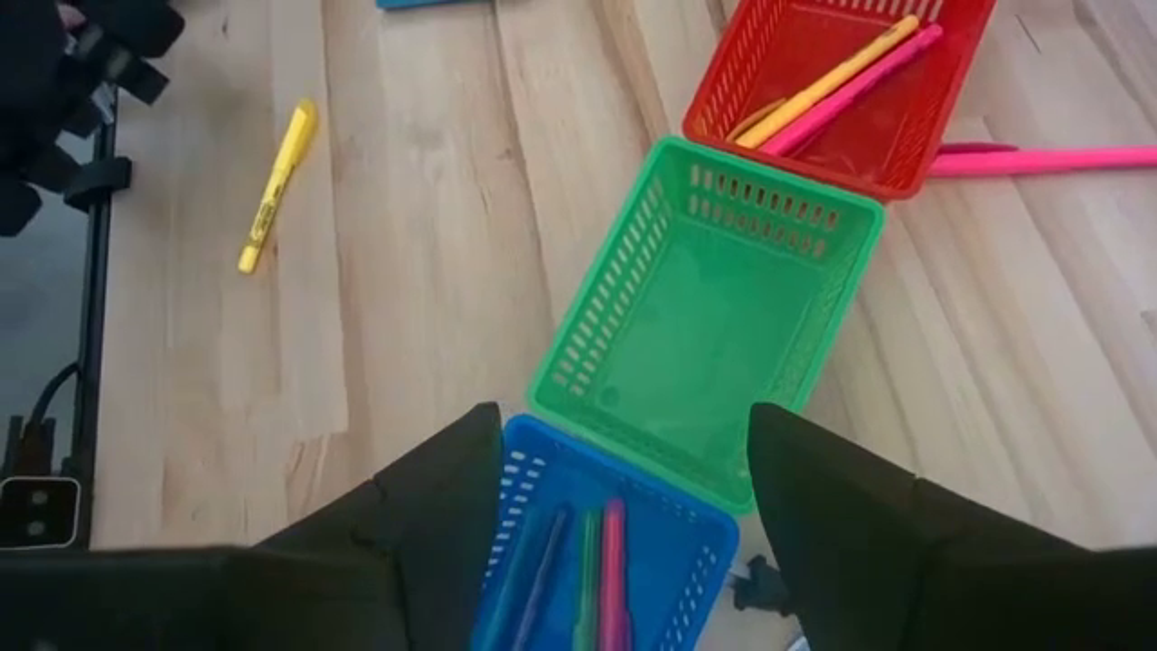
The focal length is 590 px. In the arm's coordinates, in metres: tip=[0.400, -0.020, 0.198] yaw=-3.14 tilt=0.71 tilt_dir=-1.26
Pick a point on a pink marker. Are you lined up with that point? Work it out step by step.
Pink marker: at (818, 118)
Going straight down, the gripper lands at: (688, 477)
Gap right in the picture ~ 0.080 m
Gap up in the picture ~ 0.196 m
Picture right, in the arm's axes = (cos(yaw), sin(yaw)) = (cos(-3.14), sin(-3.14)) = (-1.000, -0.002)
Picture up, in the arm's axes = (-sin(yaw), cos(yaw)) = (0.002, -1.000)
Move = gap right * picture right + gap up * picture up = 0.080 * (-1.000, -0.002) + 0.196 * (0.002, -1.000) = (-0.080, -0.196) m
Goal = tip + move = (0.400, -0.020) + (-0.080, -0.196) = (0.320, -0.216) m
Length of the move = sqrt((-0.080)**2 + (-0.196)**2) = 0.212 m
Lined up (within 0.02 m)? 0.212 >= 0.02, so no
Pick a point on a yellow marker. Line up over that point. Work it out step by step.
Yellow marker: at (302, 125)
Going straight down, the gripper lands at: (688, 477)
Gap right in the picture ~ -0.264 m
Gap up in the picture ~ 0.251 m
Picture right, in the arm's axes = (cos(yaw), sin(yaw)) = (cos(-3.14), sin(-3.14)) = (-1.000, -0.002)
Picture up, in the arm's axes = (-sin(yaw), cos(yaw)) = (0.002, -1.000)
Move = gap right * picture right + gap up * picture up = -0.264 * (-1.000, -0.002) + 0.251 * (0.002, -1.000) = (0.265, -0.250) m
Goal = tip + move = (0.400, -0.020) + (0.265, -0.250) = (0.665, -0.270) m
Length of the move = sqrt(0.265**2 + (-0.250)**2) = 0.364 m
Lined up to begin with (within 0.02 m)? 0.364 >= 0.02, so no
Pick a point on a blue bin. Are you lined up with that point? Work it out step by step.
Blue bin: at (561, 472)
Going straight down, the gripper lands at: (688, 477)
Gap right in the picture ~ -0.071 m
Gap up in the picture ~ 0.006 m
Picture right, in the arm's axes = (cos(yaw), sin(yaw)) = (cos(-3.14), sin(-3.14)) = (-1.000, -0.002)
Picture up, in the arm's axes = (-sin(yaw), cos(yaw)) = (0.002, -1.000)
Move = gap right * picture right + gap up * picture up = -0.071 * (-1.000, -0.002) + 0.006 * (0.002, -1.000) = (0.071, -0.006) m
Goal = tip + move = (0.400, -0.020) + (0.071, -0.006) = (0.471, -0.026) m
Length of the move = sqrt(0.071**2 + (-0.006)**2) = 0.071 m
Lined up (within 0.02 m)? 0.071 >= 0.02, so no
